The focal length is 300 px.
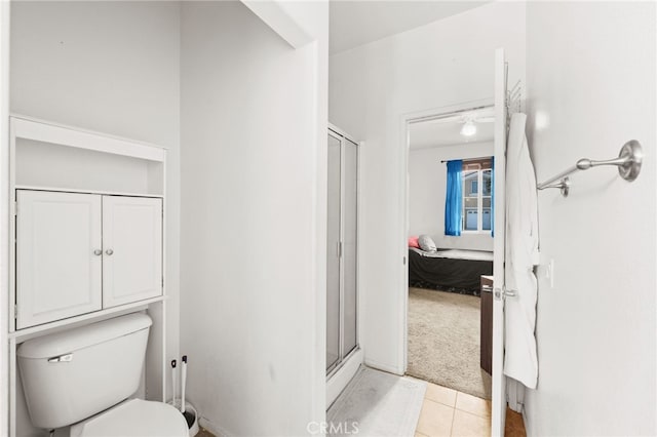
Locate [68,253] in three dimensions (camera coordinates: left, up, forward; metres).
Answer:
(1.14, -0.15, 1.30)

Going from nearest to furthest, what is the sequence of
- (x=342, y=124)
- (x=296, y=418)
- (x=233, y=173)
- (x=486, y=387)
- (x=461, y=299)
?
1. (x=296, y=418)
2. (x=233, y=173)
3. (x=486, y=387)
4. (x=342, y=124)
5. (x=461, y=299)

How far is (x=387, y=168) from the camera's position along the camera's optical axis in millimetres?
2451

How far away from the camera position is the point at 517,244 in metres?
1.50

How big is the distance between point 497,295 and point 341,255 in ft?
3.71

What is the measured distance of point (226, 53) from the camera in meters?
1.76

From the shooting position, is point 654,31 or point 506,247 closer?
point 654,31

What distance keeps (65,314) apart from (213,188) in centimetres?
90

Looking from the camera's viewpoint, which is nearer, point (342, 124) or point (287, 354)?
point (287, 354)

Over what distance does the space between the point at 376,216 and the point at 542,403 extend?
1.55m

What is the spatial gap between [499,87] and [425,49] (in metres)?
1.15

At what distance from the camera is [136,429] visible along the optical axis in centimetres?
127

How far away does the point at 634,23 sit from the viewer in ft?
2.08

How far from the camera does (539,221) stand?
153 centimetres

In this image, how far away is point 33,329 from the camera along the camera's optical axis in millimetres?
1202

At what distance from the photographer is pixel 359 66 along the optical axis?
2.62 meters

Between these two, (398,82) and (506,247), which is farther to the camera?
(398,82)

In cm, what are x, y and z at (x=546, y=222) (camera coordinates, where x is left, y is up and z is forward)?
(-101, -2, 138)

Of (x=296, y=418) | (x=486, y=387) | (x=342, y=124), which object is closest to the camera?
(x=296, y=418)

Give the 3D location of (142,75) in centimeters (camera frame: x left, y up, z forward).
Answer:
(112, 86, 179)

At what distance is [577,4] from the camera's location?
101cm

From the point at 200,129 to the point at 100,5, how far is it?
2.57ft

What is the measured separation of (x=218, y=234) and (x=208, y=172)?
0.38 metres
